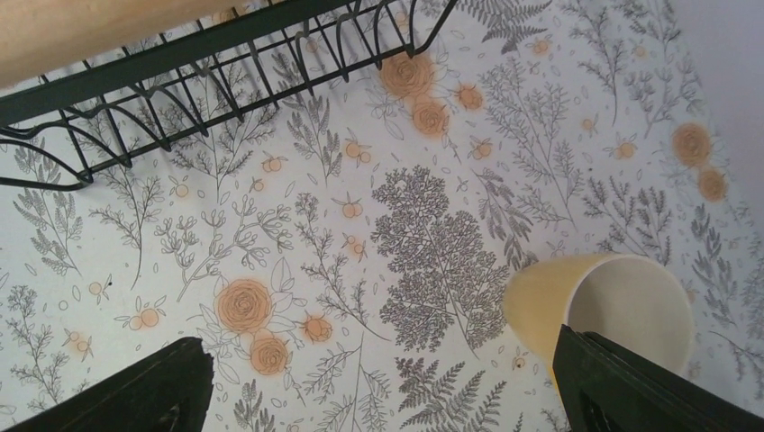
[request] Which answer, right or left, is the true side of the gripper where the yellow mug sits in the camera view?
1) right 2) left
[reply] 1
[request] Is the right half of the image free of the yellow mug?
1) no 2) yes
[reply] 1
